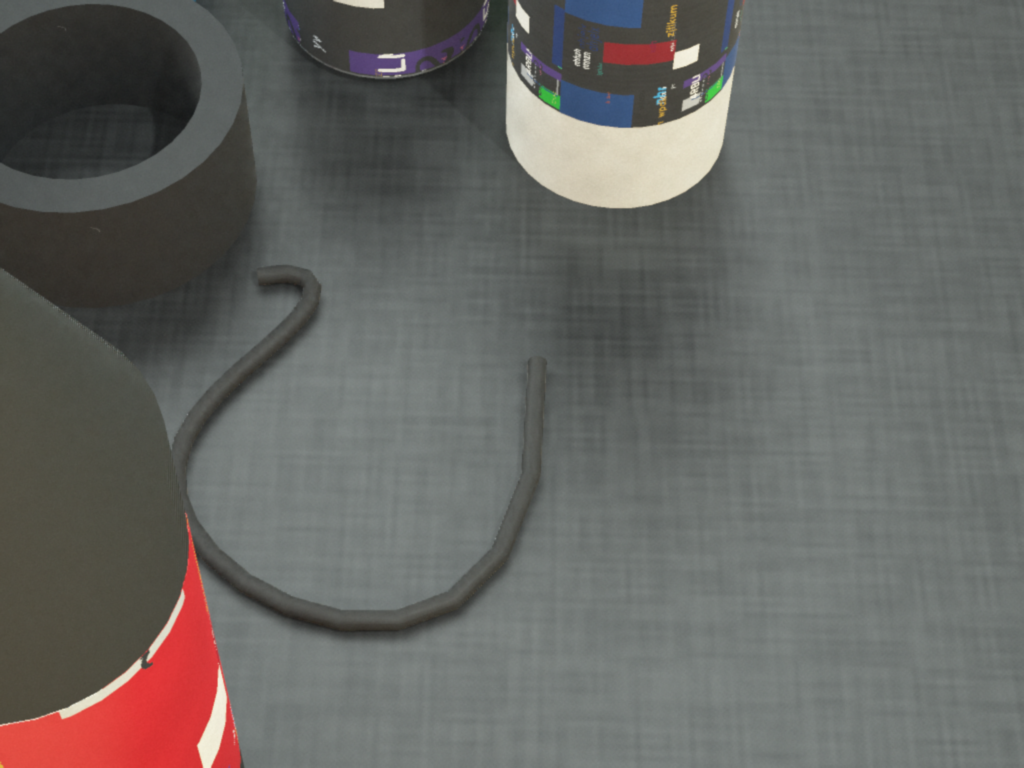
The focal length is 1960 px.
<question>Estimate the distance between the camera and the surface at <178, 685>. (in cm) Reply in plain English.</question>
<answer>Relative to the camera, the surface at <178, 685> sits at a depth of 42.2 cm.</answer>
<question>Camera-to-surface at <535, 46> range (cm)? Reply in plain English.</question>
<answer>The surface at <535, 46> sits 61.9 cm from the camera.</answer>
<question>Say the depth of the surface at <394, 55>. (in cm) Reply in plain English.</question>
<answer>From where the picture was taken, the surface at <394, 55> is about 67.9 cm away.</answer>
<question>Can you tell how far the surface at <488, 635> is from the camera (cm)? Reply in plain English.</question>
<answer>In camera coordinates, the surface at <488, 635> has a depth of 56.9 cm.</answer>
